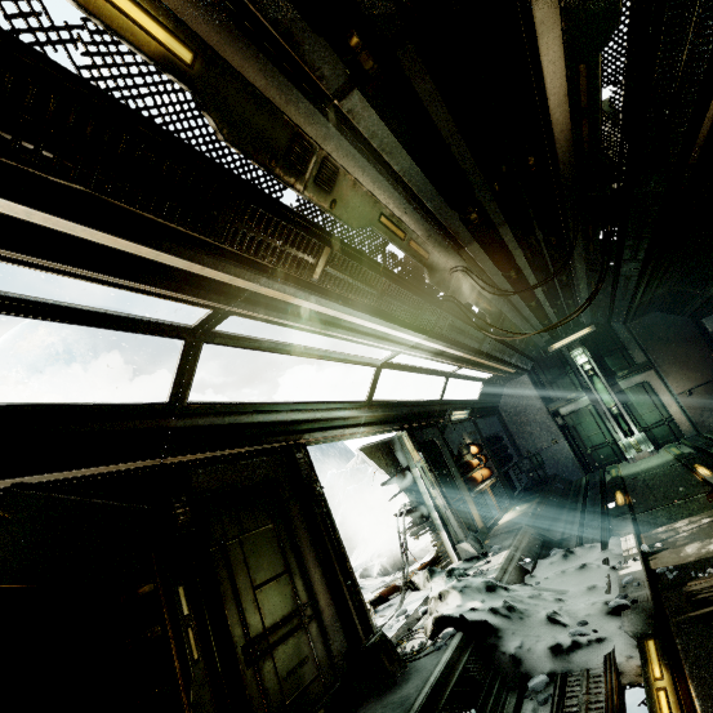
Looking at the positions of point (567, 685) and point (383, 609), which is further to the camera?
point (383, 609)

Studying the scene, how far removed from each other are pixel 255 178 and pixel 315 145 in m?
0.56

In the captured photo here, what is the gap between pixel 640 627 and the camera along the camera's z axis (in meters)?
4.11

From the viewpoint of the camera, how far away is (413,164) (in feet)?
13.5

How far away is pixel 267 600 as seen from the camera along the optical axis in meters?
4.04

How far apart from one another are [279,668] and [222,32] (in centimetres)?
485

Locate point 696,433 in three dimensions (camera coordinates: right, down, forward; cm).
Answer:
(1077, 244, 1291)

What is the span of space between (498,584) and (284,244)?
5.20 metres

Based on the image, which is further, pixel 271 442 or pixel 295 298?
pixel 271 442

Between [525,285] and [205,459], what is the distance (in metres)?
6.32

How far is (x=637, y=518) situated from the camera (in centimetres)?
753

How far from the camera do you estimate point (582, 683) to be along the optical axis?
3.70 metres

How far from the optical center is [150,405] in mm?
3525

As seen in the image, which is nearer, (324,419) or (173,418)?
(173,418)

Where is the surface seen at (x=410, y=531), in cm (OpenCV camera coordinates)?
(103, 334, 787)

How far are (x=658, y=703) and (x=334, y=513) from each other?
70.8 feet

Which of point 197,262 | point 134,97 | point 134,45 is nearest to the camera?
point 134,45

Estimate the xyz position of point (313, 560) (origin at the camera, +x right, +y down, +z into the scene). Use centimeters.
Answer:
(-48, 232, 473)

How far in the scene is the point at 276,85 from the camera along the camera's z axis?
8.58 feet

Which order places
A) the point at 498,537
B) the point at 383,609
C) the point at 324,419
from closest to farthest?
the point at 324,419 → the point at 383,609 → the point at 498,537

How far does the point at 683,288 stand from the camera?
412 inches

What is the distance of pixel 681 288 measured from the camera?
10.5 m

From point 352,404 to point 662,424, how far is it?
12364 mm
